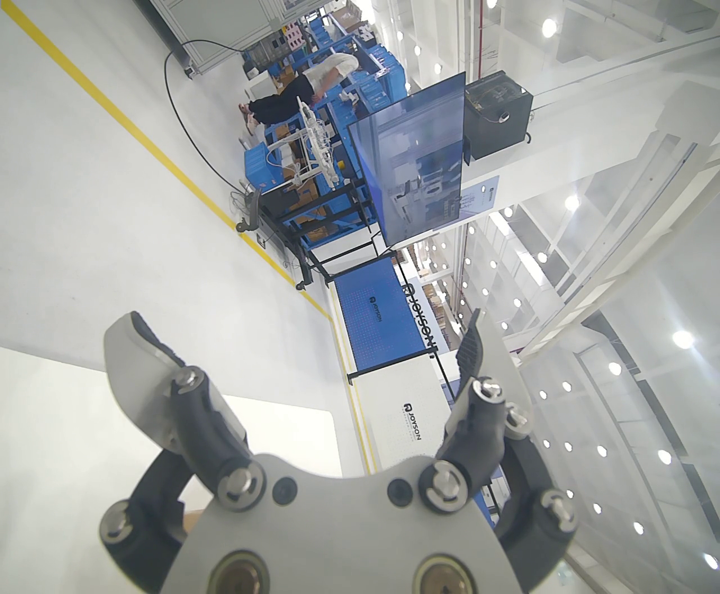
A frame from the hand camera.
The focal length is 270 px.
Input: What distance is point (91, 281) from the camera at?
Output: roughly 88.2 cm
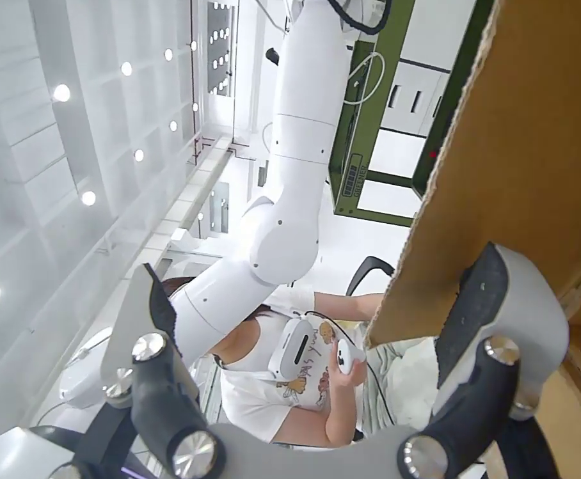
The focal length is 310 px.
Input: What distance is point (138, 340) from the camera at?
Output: roughly 8.4 cm
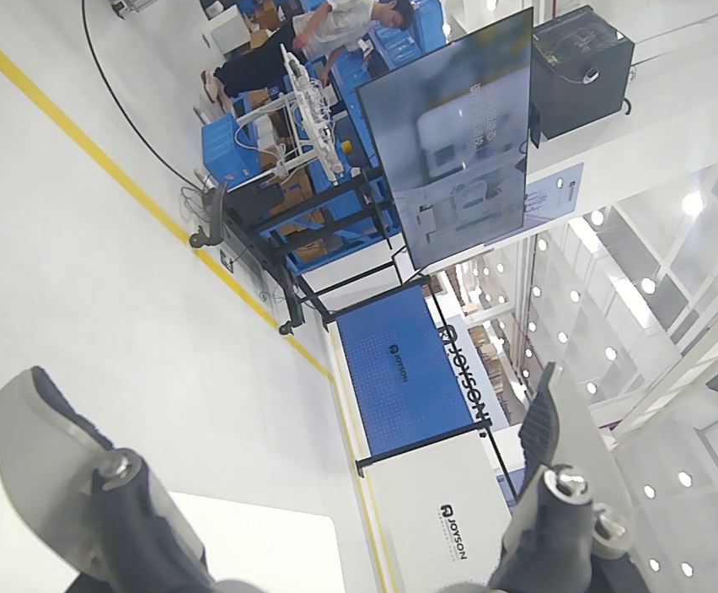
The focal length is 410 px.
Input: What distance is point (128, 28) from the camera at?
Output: roughly 235.9 cm
